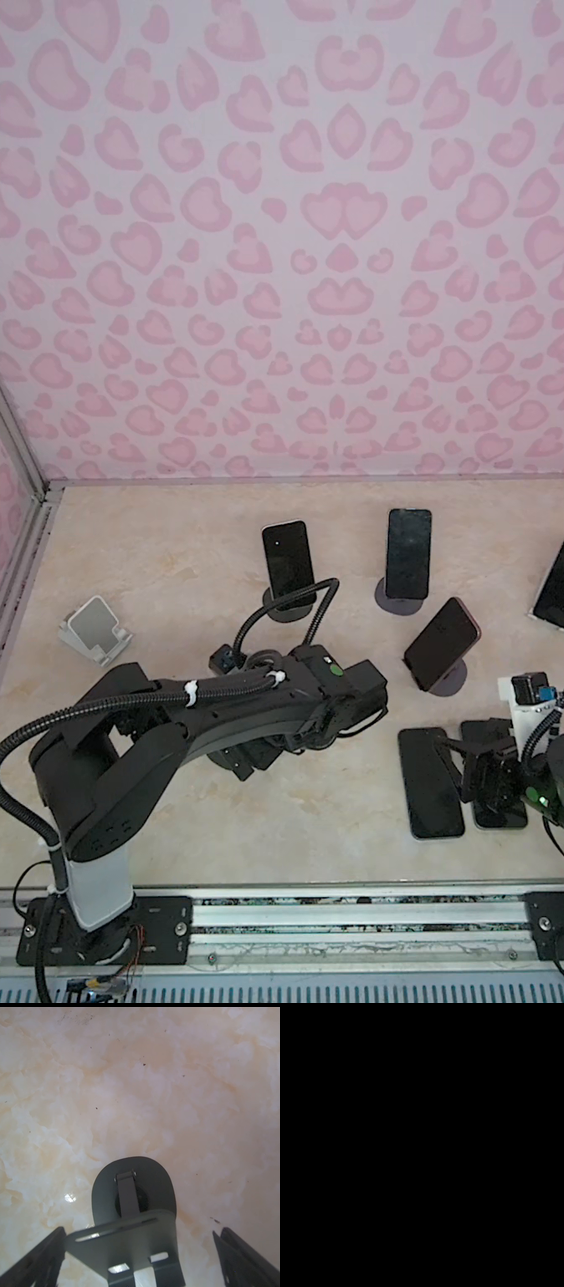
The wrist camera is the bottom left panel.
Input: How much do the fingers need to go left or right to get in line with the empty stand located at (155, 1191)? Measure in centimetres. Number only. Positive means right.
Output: 1.6
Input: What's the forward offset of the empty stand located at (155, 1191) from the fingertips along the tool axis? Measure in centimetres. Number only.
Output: 5.7
